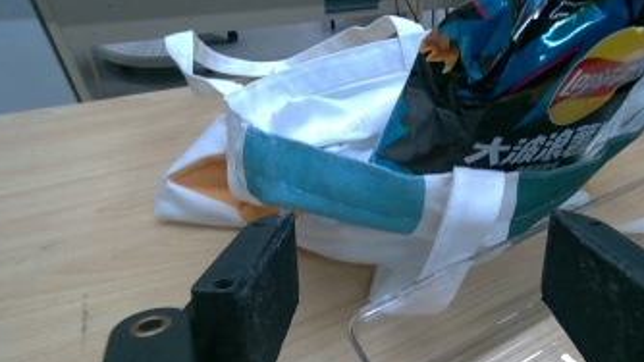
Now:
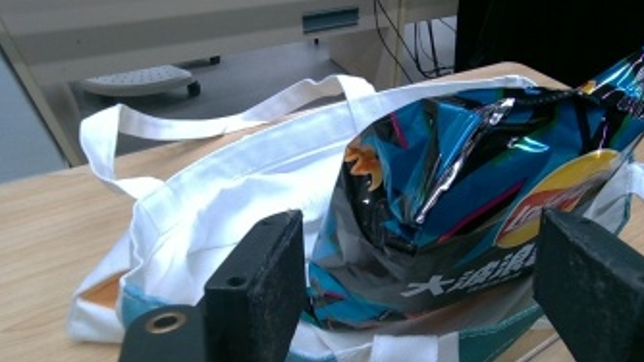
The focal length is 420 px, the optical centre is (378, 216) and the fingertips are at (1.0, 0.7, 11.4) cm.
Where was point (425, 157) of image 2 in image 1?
[506, 20]
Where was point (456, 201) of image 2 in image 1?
[528, 55]
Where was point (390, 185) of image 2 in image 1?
[469, 53]
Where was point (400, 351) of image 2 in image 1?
[475, 178]
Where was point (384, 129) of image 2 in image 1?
[466, 11]
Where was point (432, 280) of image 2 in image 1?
[494, 142]
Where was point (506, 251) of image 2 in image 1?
[553, 127]
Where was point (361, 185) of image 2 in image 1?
[435, 69]
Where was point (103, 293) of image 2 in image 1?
[189, 177]
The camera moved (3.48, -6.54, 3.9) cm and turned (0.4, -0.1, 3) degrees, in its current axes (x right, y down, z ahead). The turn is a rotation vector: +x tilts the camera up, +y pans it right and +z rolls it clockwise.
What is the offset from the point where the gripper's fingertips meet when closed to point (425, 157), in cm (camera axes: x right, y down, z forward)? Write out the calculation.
Same point in image 1: (506, 20)
Lens distortion: small
With the camera's turn undone = (506, 20) rotated by (-0.4, 0.1, -3) degrees = (496, 17)
Shift in y = 17 − 157 = -140 px
Pixels from centre = 17 − 216 = -199 px
Depth = (focal length × move down − pixels from centre × move ahead) ÷ shift = (420 × (-6.54) − (-199) × 3.9) ÷ (-140) = (-2746.8 − (-776.1)) ÷ (-140) = -1970.7 ÷ (-140) = 14.1 cm
Right of the camera = (x − centre x) × depth ÷ focal length = (425 − 378) × 14.1 ÷ 420 = 1.6 cm
Down from the camera = (y − centre y) × depth ÷ focal length = (157 − 216) × 14.1 ÷ 420 = -2.0 cm
Offset = (right, down, depth) − fingertips = (1.6, -2.0, 14.1) − (1.0, 0.7, 11.4) = (0.6, -2.7, 2.7) cm
Between the fingers? no
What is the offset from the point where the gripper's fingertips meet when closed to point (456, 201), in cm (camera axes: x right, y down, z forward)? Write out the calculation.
Same point in image 1: (528, 55)
Lens distortion: small
With the camera's turn undone = (528, 55) rotated by (-0.4, 0.1, -3) degrees = (520, 51)
Shift in y = 51 − 201 = -150 px
Pixels from centre = 51 − 216 = -165 px
Depth = (focal length × move down − pixels from centre × move ahead) ÷ shift = (420 × (-6.54) − (-165) × 3.9) ÷ (-150) = (-2746.8 − (-643.5)) ÷ (-150) = -2103.3 ÷ (-150) = 14.0 cm
Right of the camera = (x − centre x) × depth ÷ focal length = (456 − 378) × 14.0 ÷ 420 = 2.6 cm
Down from the camera = (y − centre y) × depth ÷ focal length = (201 − 216) × 14.0 ÷ 420 = -0.5 cm
Offset = (right, down, depth) − fingertips = (2.6, -0.5, 14.0) − (1.0, 0.7, 11.4) = (1.6, -1.2, 2.6) cm
Between the fingers? no
